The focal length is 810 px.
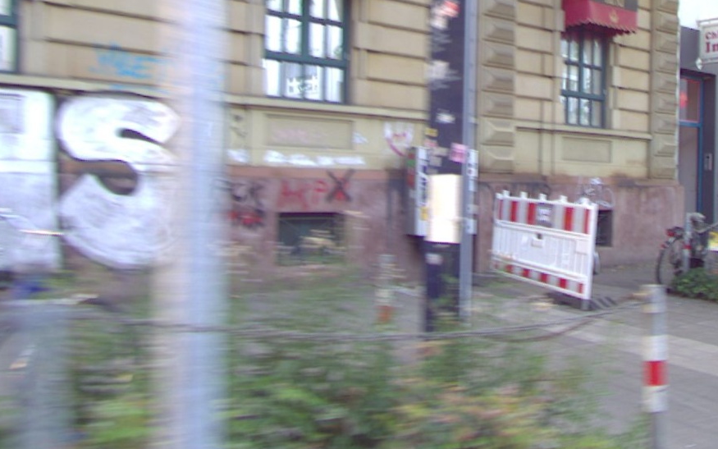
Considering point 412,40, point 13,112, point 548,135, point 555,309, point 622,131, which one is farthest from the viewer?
point 622,131

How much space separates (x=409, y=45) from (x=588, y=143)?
363cm

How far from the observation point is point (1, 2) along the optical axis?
7.42m

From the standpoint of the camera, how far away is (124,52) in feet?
26.0

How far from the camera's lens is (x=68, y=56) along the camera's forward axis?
7649 mm

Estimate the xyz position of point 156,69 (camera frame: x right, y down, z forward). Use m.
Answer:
(-1.95, -1.46, 8.12)

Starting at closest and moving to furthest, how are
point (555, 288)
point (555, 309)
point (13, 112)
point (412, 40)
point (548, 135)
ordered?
1. point (13, 112)
2. point (555, 309)
3. point (555, 288)
4. point (412, 40)
5. point (548, 135)

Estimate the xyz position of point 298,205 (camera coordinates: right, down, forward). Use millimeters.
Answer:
(-645, -200, 8977)

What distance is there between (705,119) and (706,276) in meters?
6.14

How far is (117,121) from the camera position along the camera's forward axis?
7.98 m

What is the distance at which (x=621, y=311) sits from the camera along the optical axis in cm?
801

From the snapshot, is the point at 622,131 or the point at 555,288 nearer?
the point at 555,288

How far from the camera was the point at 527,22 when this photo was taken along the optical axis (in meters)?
11.0

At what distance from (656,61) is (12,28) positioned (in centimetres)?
938

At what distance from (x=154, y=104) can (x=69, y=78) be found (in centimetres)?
86

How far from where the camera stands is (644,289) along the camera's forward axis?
30.7 feet

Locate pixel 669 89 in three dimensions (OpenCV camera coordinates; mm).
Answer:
(5045, -2101, 12717)

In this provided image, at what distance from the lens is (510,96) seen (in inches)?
417

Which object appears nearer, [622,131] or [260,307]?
[260,307]

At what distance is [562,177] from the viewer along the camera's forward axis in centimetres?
1130

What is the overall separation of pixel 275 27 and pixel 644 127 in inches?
261

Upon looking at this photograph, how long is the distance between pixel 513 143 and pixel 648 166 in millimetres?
3179
